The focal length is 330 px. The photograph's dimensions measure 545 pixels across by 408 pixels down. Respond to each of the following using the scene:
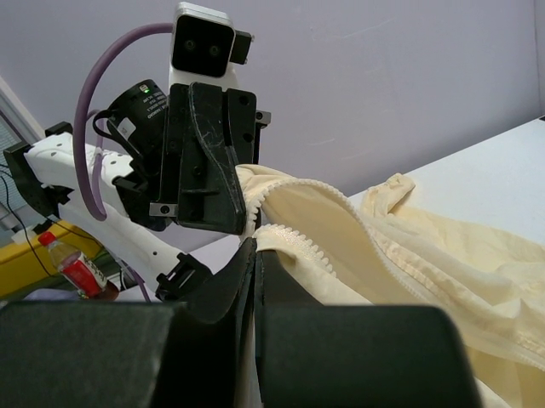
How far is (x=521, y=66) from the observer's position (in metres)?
0.707

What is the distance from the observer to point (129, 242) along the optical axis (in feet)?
1.651

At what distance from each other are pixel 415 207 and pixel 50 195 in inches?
24.27

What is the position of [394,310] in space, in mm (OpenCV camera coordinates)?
(12, 10, 34)

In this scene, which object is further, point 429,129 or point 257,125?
point 429,129

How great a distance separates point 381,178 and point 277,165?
0.844 ft

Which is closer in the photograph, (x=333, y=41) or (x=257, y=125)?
(x=257, y=125)

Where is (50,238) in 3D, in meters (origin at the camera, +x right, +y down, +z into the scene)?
(-0.498, 0.066, 0.740)

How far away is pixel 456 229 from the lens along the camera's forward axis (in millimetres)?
541

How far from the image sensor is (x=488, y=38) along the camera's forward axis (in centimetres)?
67.7

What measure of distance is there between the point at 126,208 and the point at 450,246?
18.53 inches

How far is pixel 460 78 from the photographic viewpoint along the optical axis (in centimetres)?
71.0

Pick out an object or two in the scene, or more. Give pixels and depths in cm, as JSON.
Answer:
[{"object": "red-labelled bottle", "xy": [79, 270], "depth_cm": 76.7}]

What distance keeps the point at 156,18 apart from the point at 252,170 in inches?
22.30

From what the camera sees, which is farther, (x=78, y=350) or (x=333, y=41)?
(x=333, y=41)

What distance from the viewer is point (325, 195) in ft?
0.630

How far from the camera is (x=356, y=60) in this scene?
0.683 m

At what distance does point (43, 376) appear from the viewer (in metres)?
0.029
